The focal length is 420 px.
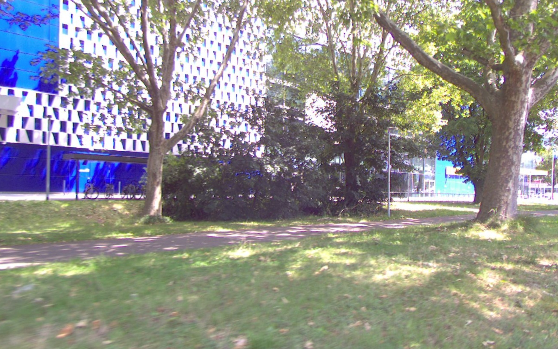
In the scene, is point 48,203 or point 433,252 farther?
point 48,203

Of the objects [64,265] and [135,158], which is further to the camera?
[135,158]

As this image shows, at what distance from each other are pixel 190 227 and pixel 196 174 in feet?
13.4

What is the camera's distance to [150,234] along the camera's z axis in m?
13.5

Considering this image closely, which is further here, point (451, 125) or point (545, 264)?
point (451, 125)

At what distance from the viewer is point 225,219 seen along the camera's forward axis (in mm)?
21717

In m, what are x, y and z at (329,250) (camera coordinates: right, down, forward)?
(0.95, 1.36, 7.85)

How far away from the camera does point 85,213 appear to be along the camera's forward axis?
21.1 meters

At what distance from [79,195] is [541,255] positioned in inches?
1047

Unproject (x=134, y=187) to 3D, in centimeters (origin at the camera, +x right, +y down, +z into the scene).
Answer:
(-864, 76, 2565)

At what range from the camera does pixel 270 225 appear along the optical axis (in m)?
16.6

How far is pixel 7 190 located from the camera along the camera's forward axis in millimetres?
26122

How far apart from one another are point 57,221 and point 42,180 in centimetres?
915

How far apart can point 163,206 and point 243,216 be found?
4.08 metres

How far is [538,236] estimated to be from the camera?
964cm

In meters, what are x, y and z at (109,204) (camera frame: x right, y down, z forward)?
(-8.98, 1.53, 22.74)

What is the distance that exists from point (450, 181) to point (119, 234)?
53722 millimetres

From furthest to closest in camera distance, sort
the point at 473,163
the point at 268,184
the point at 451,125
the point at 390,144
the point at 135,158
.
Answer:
the point at 473,163, the point at 451,125, the point at 135,158, the point at 390,144, the point at 268,184

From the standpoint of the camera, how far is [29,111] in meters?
27.0

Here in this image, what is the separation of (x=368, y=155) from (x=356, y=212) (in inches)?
177

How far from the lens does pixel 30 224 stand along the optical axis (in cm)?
1856

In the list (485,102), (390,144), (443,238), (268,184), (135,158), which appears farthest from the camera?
(135,158)

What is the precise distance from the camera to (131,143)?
3073cm
